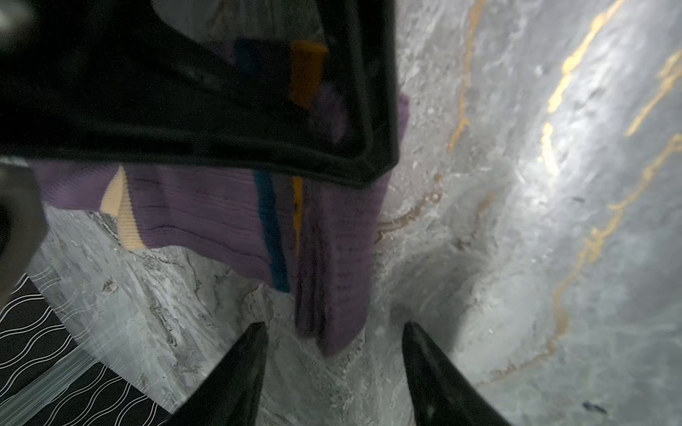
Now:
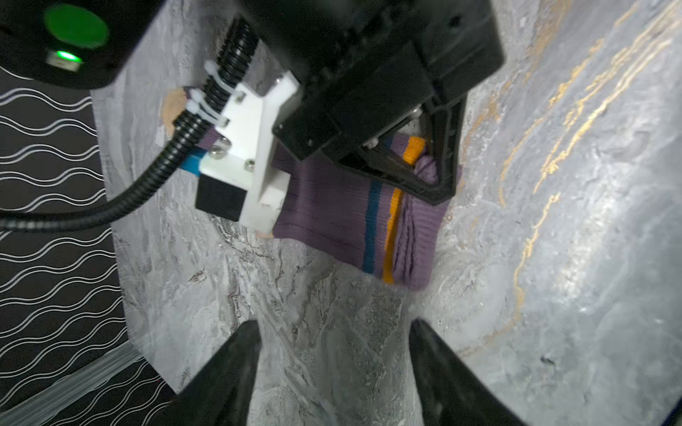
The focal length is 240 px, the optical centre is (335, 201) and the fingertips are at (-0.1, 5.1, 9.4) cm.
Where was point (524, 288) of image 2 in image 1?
[571, 312]
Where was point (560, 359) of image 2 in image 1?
[617, 407]
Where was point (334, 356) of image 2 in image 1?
[288, 376]
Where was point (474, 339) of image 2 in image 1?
[476, 373]
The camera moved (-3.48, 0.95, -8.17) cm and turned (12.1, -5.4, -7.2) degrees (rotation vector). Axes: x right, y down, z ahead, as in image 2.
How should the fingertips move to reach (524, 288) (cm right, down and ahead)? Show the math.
Same point in image 1: (571, 312)
Lens distortion: small
Without the rotation = (571, 312) rotated by (-12.1, 5.4, 7.2) degrees = (641, 441)
Parallax in y = 441 - 288 = 153 px
Pixels from centre = 441 - 201 = 240 px
Depth = (focal length * move down - pixels from centre * move ahead) / parallax = (240 * 0.95 - 240 * (-8.17)) / 153 = (228 - (-1960.8)) / 153 = 2188.8 / 153 = 14.3 cm
Right of the camera: about 11.3 cm
Down from the camera: about 4.9 cm
From the fingertips = (right, down, depth) - fingertips = (11.3, 4.9, 14.3) - (-0.1, 5.1, 9.4) = (11.4, -0.2, 4.9) cm
Between the fingers? no
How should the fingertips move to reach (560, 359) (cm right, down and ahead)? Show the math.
Same point in image 1: (617, 407)
Lens distortion: small
Without the rotation = (617, 407) rotated by (-12.1, 5.4, 7.2) degrees = (736, 622)
Parallax in y = 622 - 359 = 263 px
Pixels from centre = 622 - 201 = 421 px
Depth = (focal length * move down - pixels from centre * move ahead) / parallax = (240 * 0.95 - 421 * (-8.17)) / 263 = (228 - (-3439.57)) / 263 = 3667.57 / 263 = 13.9 cm
Right of the camera: about 13.0 cm
Down from the camera: about 8.6 cm
From the fingertips = (right, down, depth) - fingertips = (13.0, 8.6, 13.9) - (-0.1, 5.1, 9.4) = (13.1, 3.5, 4.5) cm
Between the fingers? no
